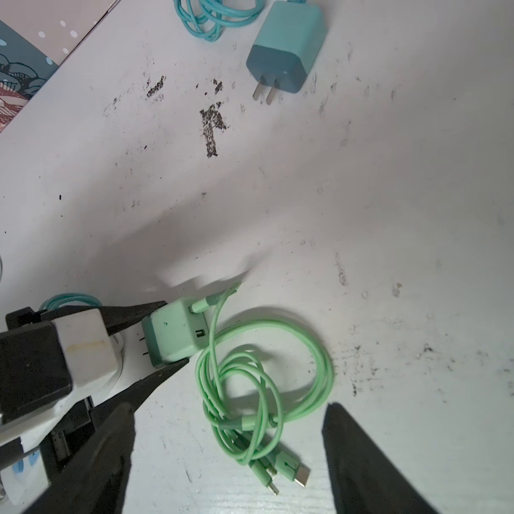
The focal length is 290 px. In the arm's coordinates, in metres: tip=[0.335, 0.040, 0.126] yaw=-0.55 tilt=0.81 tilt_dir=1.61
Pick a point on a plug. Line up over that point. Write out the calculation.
Plug: at (290, 38)
Where the gripper would land: (312, 362)
Gap right in the picture ≈ 0.004 m
Gap up in the picture ≈ 0.202 m
Picture right, in the arm's axes = (cos(yaw), sin(yaw)) = (cos(-0.55), sin(-0.55)) = (0.853, -0.523)
Picture up, in the arm's axes = (-sin(yaw), cos(yaw)) = (0.523, 0.853)
Move = gap right × picture right + gap up × picture up = 0.004 × (0.853, -0.523) + 0.202 × (0.523, 0.853) = (0.109, 0.170) m
New position = tip + move = (0.335, 0.040) + (0.109, 0.170) = (0.444, 0.210) m
Length of the move = √(0.109² + 0.170²) = 0.202 m
Already lined up (within 0.02 m)? 0.202 ≥ 0.02, so no
